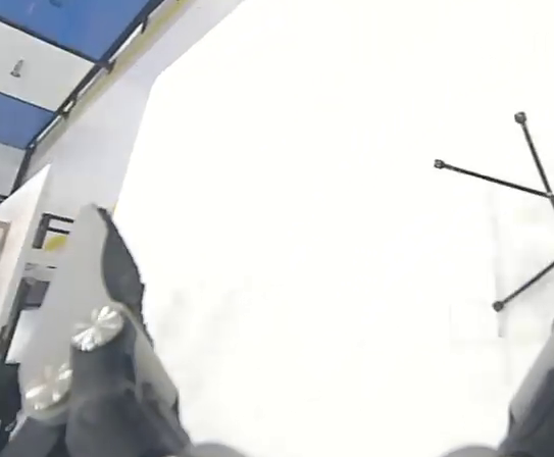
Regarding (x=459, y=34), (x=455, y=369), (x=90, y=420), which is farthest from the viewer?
(x=459, y=34)

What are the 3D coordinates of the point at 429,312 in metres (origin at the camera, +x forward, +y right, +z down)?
(0.268, 0.093, 0.050)

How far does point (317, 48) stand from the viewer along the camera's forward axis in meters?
0.451

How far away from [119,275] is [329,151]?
1.022 ft

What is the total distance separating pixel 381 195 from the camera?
33.1cm

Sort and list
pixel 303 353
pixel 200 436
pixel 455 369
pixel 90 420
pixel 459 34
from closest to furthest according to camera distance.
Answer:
pixel 90 420, pixel 455 369, pixel 459 34, pixel 303 353, pixel 200 436

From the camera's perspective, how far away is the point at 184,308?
0.539 metres

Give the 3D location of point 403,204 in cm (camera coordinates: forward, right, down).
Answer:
(30.8, 9.1, -1.8)

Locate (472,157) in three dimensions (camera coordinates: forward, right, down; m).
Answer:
(0.265, 0.124, -0.045)

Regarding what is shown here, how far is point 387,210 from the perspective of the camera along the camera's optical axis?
1.051 feet

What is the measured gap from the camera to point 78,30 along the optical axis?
3.436 meters

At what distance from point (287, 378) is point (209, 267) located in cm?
18.2

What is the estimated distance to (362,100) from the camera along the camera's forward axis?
375 millimetres

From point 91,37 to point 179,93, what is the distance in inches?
127.41

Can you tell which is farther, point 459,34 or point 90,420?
point 459,34

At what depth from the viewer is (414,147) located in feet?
1.023

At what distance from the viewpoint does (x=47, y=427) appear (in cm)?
9.3

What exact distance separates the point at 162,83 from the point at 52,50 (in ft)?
11.071

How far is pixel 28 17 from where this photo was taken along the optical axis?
11.034 feet

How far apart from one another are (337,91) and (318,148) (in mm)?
56

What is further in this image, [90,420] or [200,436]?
[200,436]

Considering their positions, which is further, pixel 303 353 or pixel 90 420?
pixel 303 353

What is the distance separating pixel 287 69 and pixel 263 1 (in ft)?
0.490
